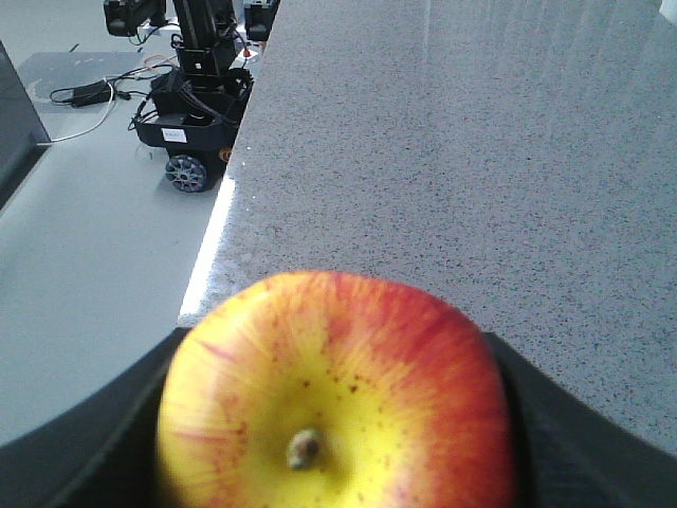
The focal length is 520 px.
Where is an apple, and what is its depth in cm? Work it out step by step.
Location: (330, 388)
Opposite edges: (164, 389), (502, 389)
Size in the image = 502 - 164 = 338 px
Real size: about 5.7 cm
Depth = focal length * real size / size in the image = 520 * 5.7 / 338 = 8.8 cm
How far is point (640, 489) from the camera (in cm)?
6.4
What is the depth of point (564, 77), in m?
0.76
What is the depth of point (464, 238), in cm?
53.1
